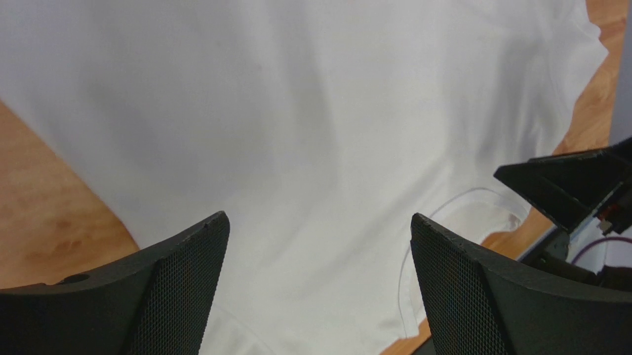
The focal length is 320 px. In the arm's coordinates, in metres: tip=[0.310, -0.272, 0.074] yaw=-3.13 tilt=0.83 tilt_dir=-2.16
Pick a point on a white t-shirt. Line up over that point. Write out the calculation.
White t-shirt: pixel (323, 117)
Going straight down, the gripper lands at: (263, 189)
Offset right in the image ~ 0.045 m
Offset up in the image ~ 0.044 m
Image right, in the arm's axes = (cos(yaw), sin(yaw)) = (cos(-3.13), sin(-3.13)) = (-1.000, -0.012)
Image up, in the arm's axes = (-sin(yaw), cos(yaw)) = (0.012, -1.000)
Move = offset right * image right + offset up * image up = 0.045 * (-1.000, -0.012) + 0.044 * (0.012, -1.000) = (-0.044, -0.045) m
Goal = tip + move = (0.310, -0.272) + (-0.044, -0.045) = (0.266, -0.317) m
Length of the move = sqrt((-0.044)**2 + (-0.045)**2) = 0.063 m
Lined up to begin with (within 0.02 m)? 0.063 >= 0.02, so no
